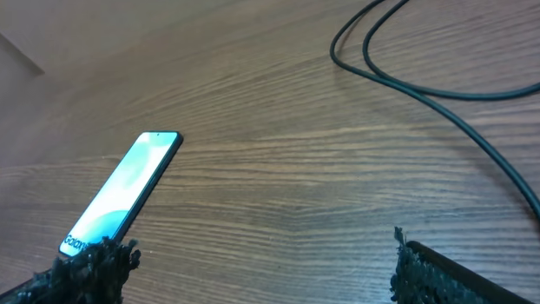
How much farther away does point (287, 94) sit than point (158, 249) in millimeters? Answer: 60 mm
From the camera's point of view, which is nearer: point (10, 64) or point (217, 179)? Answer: point (217, 179)
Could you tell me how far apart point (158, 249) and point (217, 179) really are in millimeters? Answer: 79 mm
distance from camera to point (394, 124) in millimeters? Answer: 223 mm
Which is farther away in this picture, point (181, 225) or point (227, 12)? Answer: point (227, 12)
